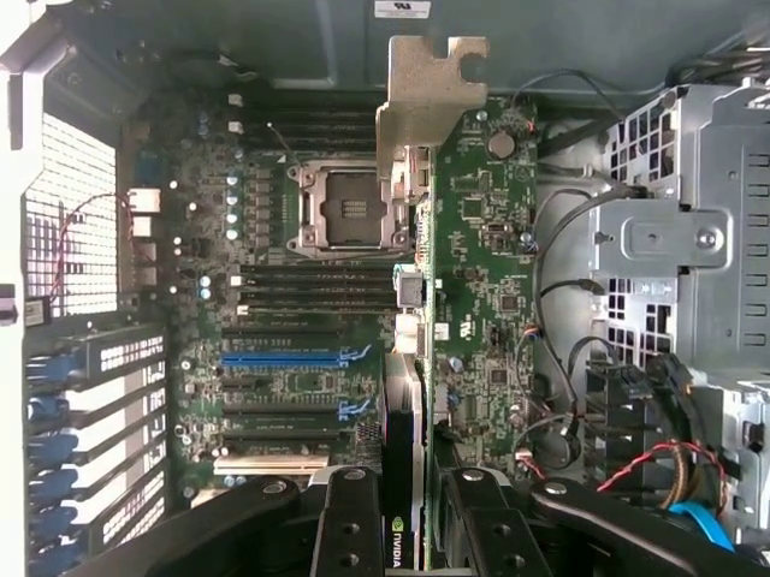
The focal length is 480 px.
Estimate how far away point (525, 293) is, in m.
0.373
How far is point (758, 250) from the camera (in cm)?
29.7
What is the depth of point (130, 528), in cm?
30.5
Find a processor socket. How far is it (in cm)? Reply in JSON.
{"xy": [349, 210], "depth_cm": 36.5}
